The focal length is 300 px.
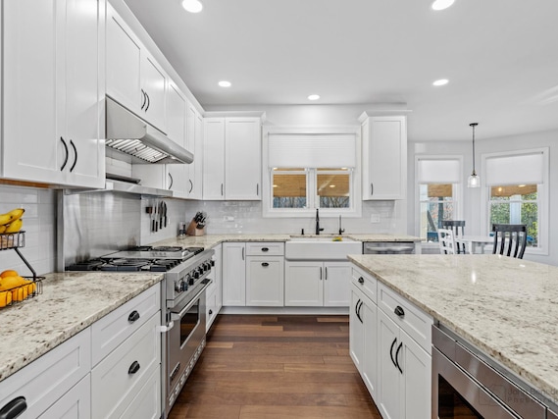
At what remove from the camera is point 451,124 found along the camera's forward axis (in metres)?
5.36

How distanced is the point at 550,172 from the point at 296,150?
5139 mm

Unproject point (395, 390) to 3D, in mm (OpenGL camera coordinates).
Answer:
(573, -888, -1496)

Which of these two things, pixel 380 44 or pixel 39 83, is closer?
pixel 39 83

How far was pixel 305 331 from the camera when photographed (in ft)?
10.4

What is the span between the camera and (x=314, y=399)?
204cm

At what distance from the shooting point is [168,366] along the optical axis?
173 cm

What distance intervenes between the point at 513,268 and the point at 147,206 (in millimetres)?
3002

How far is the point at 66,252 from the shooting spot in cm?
175

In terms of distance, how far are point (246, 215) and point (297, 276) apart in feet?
3.87

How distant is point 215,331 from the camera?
3.14 metres

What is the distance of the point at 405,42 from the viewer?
2.78 m

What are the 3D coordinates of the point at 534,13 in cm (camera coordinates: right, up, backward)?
(198, 152, -238)

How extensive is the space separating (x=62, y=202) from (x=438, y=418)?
2.11 meters

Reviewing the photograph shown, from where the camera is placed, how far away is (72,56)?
139 cm

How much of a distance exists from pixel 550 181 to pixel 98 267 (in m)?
7.48

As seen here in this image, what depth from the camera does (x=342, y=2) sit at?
224 cm

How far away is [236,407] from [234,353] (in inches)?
27.8

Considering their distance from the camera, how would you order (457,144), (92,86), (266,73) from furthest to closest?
(457,144) → (266,73) → (92,86)

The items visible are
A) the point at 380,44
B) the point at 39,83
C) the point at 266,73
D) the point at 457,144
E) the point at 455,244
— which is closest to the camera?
the point at 39,83

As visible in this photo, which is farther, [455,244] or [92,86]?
[455,244]

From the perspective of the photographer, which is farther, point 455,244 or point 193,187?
point 455,244

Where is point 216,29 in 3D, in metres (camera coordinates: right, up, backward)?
(-0.53, 1.52, -2.56)
